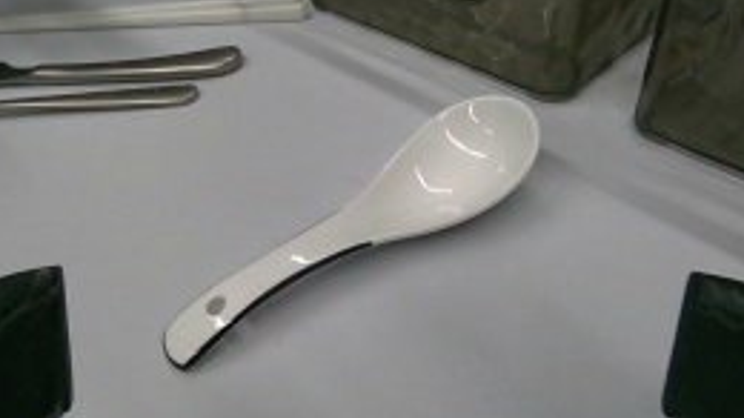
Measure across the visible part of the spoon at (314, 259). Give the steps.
True size ≈ 13.3 cm
Edge pixels: (169, 357), (533, 114)
Apparent size = √((533 − 169)² + (357 − 114)²) = 438 px
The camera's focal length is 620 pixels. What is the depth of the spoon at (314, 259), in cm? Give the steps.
Distance from the camera = focal length × true size ÷ apparent size = 620 × 13.3 ÷ 438 = 18.8 cm
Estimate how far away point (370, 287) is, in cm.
18.9
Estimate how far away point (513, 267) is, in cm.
18.4
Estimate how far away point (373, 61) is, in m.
0.271
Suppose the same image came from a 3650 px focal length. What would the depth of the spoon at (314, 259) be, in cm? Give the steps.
Distance from the camera = focal length × true size ÷ apparent size = 3650 × 13.3 ÷ 438 = 110.8 cm
